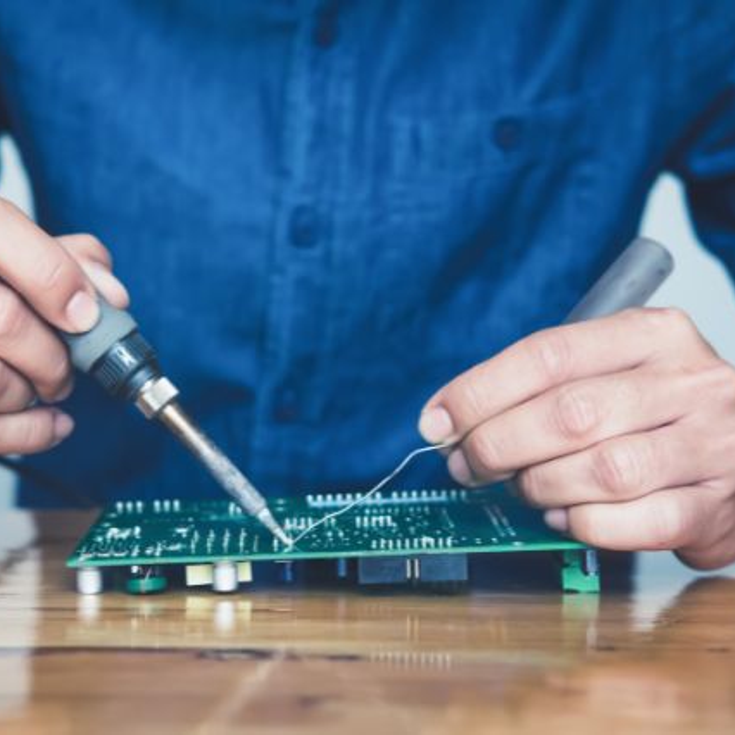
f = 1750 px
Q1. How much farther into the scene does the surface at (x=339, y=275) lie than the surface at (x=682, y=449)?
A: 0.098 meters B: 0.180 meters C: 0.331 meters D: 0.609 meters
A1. B

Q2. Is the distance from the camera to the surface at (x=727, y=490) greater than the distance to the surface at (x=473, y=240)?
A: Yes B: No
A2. B

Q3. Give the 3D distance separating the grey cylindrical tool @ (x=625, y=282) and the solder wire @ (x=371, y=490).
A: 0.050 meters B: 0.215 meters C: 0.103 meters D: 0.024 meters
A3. C

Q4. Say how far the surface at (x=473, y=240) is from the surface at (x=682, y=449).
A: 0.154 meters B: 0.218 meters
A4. B

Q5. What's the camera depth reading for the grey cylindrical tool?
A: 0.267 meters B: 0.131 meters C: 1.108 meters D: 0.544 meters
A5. D

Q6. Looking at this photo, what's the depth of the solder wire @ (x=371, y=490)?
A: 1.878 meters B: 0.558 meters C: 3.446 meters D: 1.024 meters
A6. B

